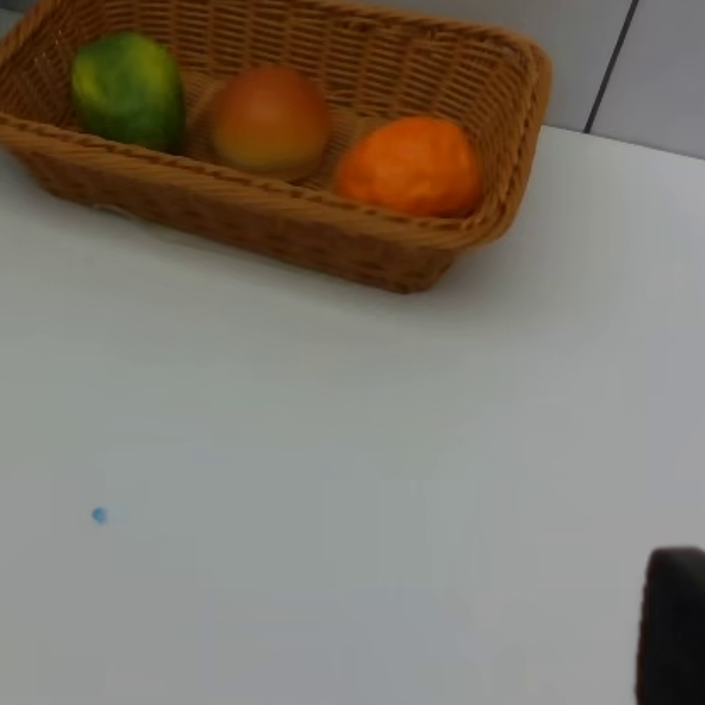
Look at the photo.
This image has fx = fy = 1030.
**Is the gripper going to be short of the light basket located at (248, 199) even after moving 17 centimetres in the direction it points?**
yep

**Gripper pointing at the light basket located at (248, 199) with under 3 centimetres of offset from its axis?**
nope

